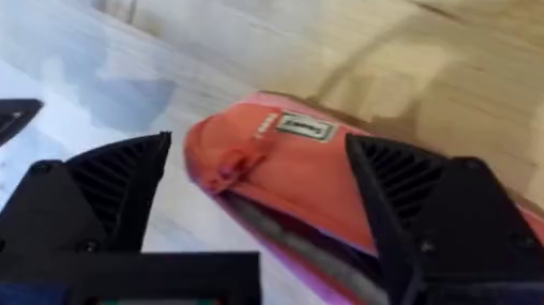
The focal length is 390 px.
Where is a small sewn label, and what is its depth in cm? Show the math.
Location: (296, 123)
Edge pixels: (280, 120), (333, 133)
Size in pixels = sqrt((333 - 280)**2 + (133 - 120)**2) = 55 px
True size ~ 3.2 cm
Depth = focal length * true size / size in pixels = 390 * 3.2 / 55 = 22.7 cm
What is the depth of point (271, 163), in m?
0.203
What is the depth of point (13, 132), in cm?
20.6
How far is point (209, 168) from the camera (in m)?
0.202
